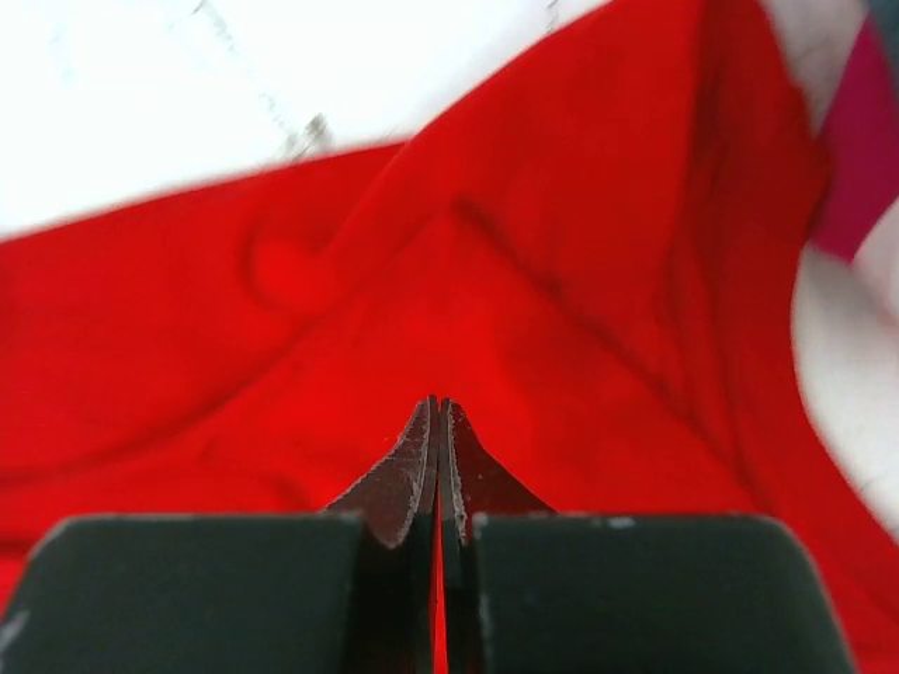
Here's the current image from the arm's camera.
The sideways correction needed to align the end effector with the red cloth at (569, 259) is 1.7 in right.
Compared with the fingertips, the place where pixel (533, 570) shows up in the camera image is lower.
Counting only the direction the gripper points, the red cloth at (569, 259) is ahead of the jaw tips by 2.2 in.
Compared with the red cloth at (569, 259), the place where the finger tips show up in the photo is lower.
